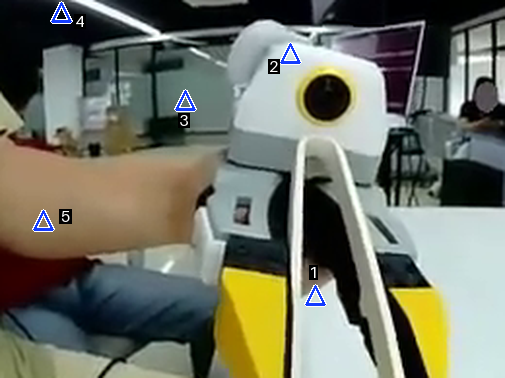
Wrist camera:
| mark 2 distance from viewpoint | 18 cm |
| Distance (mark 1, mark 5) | 26 cm |
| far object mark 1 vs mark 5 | Mark 1 |
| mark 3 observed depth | 508 cm |
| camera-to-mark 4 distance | 451 cm |
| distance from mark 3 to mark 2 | 509 cm |
